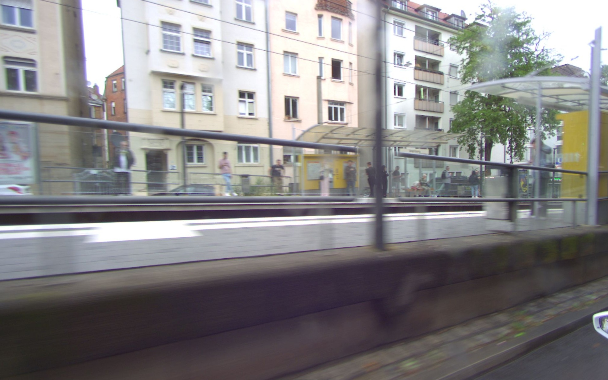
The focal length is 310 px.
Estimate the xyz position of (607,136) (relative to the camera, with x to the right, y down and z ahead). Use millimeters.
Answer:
(5583, -998, 5780)

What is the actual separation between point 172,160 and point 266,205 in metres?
11.2

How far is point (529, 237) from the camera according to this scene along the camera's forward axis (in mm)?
3920

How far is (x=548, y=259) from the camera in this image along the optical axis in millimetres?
4407

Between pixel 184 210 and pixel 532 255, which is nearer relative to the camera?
pixel 532 255

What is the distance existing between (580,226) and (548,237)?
1.17 metres

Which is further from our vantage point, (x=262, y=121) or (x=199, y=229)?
(x=262, y=121)

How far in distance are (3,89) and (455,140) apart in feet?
120

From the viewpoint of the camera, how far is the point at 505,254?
366 cm

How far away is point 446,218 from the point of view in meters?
4.81

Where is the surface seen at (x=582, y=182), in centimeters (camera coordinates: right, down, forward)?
(472, -16, 532)

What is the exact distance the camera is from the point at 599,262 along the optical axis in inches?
211

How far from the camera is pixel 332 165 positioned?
1497 cm

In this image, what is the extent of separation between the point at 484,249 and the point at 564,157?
12.3ft

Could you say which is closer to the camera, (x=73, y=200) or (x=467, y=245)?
(x=467, y=245)

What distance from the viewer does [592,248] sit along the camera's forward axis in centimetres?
527

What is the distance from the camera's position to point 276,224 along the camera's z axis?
367 centimetres

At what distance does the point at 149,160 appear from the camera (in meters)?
24.3

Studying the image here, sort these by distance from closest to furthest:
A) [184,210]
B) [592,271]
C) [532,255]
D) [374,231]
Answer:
[374,231] < [532,255] < [592,271] < [184,210]

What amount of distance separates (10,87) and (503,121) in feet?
109

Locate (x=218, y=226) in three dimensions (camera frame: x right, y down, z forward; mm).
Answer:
(-929, 355, 3315)

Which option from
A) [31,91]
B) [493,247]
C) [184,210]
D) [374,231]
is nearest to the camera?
[374,231]

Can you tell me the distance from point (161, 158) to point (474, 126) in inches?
1101
